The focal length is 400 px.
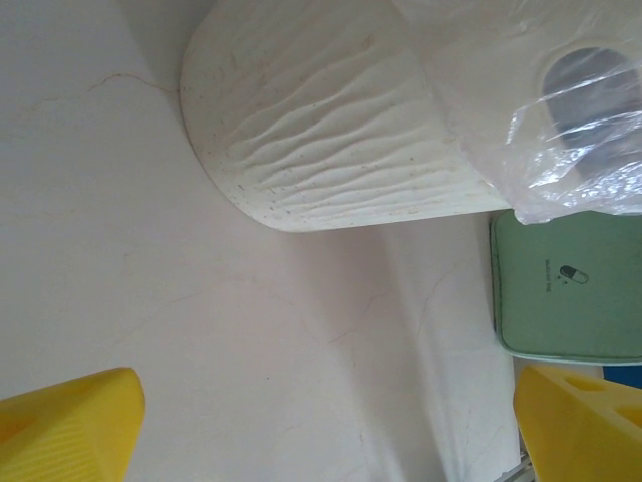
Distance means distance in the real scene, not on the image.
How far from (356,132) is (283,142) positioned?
5.5 cm

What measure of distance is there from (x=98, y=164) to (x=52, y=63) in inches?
2.65

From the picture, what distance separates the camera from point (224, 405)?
0.993 feet

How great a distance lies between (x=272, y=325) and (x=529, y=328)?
0.476 meters

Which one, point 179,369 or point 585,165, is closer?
point 585,165

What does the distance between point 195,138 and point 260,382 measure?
20.4 centimetres

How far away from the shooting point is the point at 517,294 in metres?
0.651

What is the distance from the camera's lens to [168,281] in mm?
285

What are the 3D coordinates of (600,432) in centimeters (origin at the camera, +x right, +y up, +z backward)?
(4.7, -3.2, -6.6)

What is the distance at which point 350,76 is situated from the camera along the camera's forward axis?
19.0cm

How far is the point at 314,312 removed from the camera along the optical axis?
38.1 centimetres

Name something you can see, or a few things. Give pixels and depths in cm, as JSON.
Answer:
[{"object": "mint-green case", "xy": [572, 291], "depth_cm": 59.4}]

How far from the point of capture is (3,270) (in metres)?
0.219

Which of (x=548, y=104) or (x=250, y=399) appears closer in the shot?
(x=548, y=104)

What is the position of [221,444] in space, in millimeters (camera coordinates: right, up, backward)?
(-76, -154, -296)

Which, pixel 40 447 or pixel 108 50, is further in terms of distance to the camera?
pixel 108 50

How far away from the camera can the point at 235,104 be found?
25.6 centimetres

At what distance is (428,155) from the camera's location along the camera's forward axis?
198 mm
